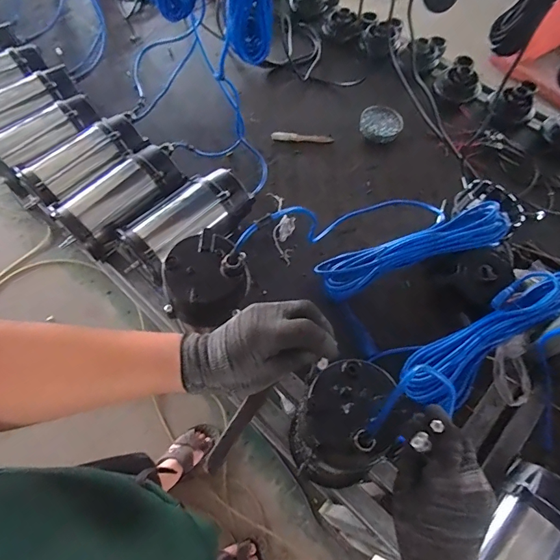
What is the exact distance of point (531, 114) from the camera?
103.5cm

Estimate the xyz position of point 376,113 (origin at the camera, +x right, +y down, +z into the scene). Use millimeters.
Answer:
(251, -434, 1041)

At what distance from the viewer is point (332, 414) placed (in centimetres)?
45.5

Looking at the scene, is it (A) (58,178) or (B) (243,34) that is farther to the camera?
(A) (58,178)

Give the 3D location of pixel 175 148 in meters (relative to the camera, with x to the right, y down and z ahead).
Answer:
(-0.228, -0.286, 0.869)

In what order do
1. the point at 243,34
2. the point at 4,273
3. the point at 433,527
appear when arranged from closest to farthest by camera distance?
1. the point at 433,527
2. the point at 243,34
3. the point at 4,273

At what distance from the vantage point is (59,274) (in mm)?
1702

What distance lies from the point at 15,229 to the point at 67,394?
1.782m

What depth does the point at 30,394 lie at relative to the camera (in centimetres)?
34.6

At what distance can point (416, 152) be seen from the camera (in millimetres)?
991

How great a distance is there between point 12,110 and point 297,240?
71.0 centimetres

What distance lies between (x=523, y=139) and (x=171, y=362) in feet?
3.610

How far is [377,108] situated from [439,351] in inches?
26.50

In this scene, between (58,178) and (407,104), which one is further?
(407,104)

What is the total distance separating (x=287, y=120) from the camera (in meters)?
1.065

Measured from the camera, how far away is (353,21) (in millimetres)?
1183

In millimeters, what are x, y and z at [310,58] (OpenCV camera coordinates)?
(88, -634, 1146)

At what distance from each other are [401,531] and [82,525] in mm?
274

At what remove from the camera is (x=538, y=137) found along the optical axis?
1.036 metres

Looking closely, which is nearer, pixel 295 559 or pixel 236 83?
pixel 236 83

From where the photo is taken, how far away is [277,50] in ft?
3.608

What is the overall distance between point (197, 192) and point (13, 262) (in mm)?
1312

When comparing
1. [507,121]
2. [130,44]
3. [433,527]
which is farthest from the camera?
[130,44]
